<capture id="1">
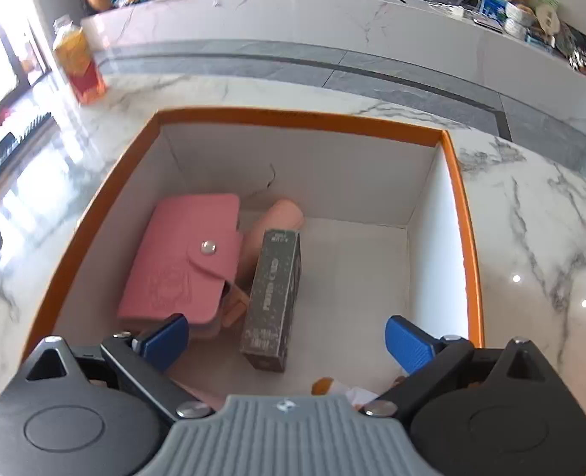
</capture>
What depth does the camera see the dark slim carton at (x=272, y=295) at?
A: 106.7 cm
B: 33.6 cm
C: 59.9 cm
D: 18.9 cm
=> D
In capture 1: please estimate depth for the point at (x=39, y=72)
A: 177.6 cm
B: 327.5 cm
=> A
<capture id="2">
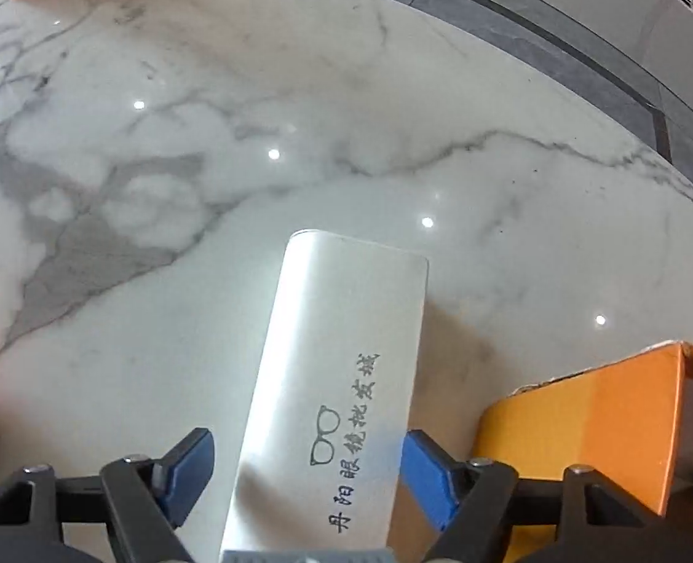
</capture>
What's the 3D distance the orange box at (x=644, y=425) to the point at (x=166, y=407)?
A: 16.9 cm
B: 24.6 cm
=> A
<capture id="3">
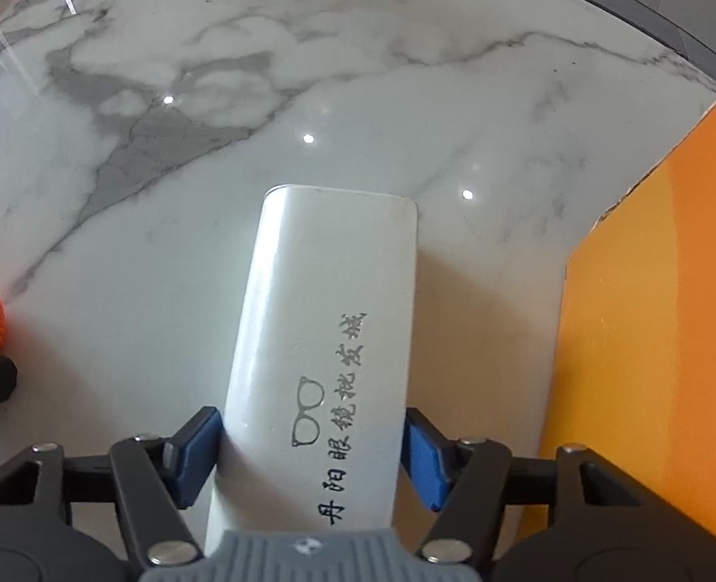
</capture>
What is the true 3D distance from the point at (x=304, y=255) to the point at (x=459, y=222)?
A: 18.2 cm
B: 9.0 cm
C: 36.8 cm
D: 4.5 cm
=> B
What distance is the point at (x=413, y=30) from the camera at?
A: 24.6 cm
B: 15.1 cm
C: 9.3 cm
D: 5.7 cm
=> A
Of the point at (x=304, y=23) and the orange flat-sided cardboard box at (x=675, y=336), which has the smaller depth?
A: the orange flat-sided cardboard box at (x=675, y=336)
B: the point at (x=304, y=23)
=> A
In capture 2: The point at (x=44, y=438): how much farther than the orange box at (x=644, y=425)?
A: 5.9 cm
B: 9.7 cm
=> A
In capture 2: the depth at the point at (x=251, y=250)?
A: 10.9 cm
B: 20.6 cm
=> B
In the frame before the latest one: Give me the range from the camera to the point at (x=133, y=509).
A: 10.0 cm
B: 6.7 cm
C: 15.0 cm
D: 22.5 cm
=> B
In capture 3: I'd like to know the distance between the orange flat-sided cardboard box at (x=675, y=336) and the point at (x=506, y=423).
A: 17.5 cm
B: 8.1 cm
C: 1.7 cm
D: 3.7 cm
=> B
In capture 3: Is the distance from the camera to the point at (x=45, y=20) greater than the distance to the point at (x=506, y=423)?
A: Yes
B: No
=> A
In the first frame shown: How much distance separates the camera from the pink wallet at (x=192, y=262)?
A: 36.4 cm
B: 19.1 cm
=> B
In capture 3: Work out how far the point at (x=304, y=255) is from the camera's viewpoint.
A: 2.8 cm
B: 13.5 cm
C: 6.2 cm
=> B
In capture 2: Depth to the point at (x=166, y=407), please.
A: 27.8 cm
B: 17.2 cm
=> B
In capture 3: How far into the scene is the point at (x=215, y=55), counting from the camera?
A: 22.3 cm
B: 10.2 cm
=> A
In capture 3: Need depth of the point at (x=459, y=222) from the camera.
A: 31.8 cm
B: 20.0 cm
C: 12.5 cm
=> B
